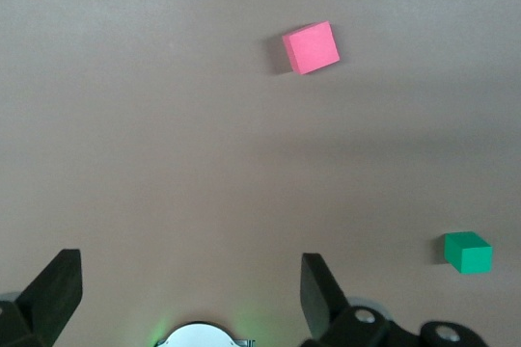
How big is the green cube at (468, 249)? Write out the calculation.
Physical span ≈ 6.9 cm
Opposite edges: (468, 232), (468, 273)
Span in pixels = 273 - 232 = 41 px
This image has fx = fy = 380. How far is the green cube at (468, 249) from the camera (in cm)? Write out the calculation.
Depth = focal length * physical span / span in pixels = 380 * 6.9 / 41 = 64.0 cm
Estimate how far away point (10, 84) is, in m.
0.615
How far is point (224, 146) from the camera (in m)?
0.635
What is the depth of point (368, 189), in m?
0.649
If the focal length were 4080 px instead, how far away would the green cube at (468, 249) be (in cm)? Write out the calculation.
Depth = focal length * physical span / span in pixels = 4080 * 6.9 / 41 = 686.6 cm
